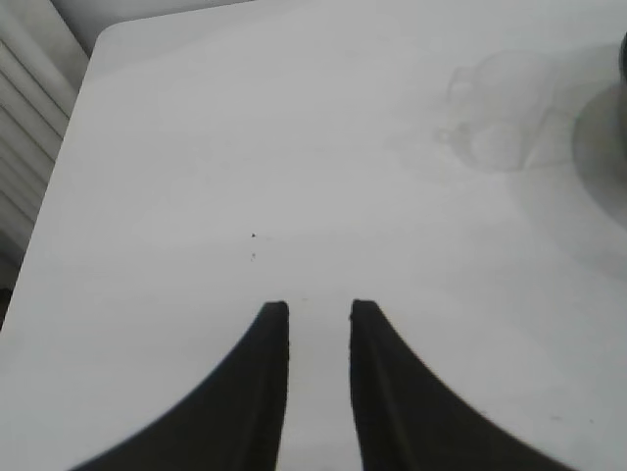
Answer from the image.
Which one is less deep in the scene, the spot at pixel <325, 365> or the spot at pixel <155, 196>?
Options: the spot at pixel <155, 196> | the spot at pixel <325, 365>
the spot at pixel <325, 365>
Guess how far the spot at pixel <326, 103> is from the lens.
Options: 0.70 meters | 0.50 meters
0.50 meters
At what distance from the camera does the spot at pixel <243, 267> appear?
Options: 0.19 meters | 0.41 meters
0.41 meters
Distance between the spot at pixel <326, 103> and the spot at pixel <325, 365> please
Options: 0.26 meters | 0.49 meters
0.26 meters
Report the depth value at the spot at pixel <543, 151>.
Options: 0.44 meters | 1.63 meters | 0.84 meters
0.44 meters
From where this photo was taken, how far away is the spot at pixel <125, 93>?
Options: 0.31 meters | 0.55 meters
0.55 meters
